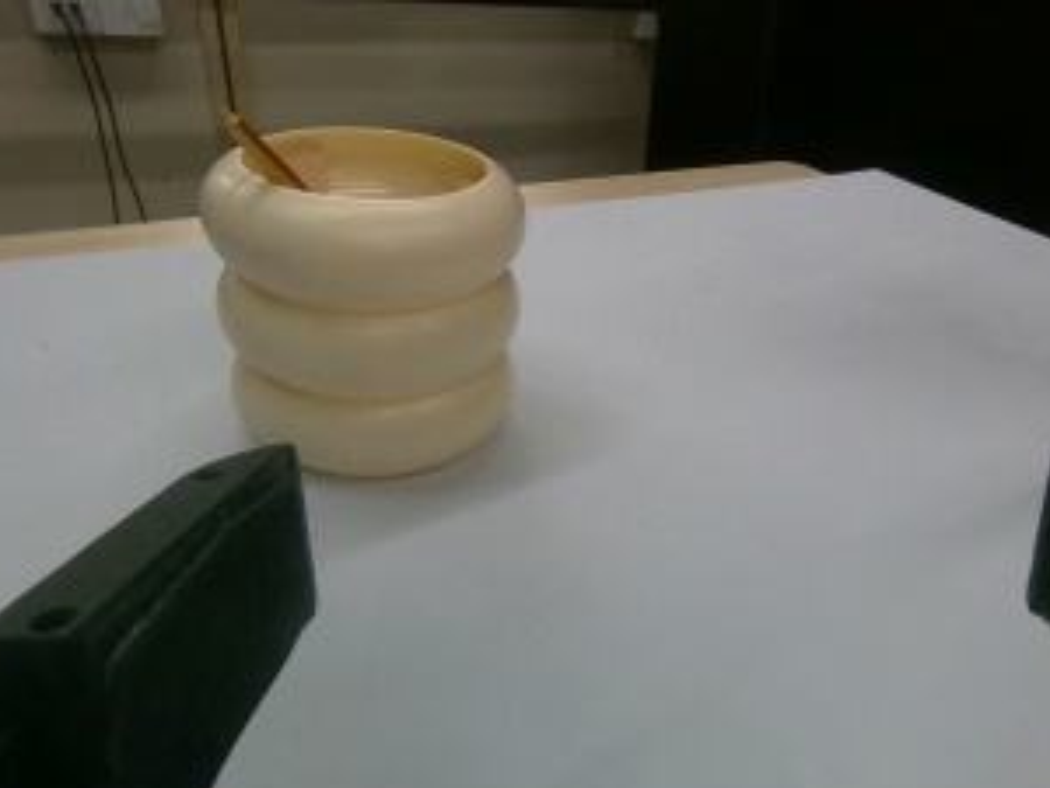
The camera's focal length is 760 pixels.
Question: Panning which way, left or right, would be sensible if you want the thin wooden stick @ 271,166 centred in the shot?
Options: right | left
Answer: left

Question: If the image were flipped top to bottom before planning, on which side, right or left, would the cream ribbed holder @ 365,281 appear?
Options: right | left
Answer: left

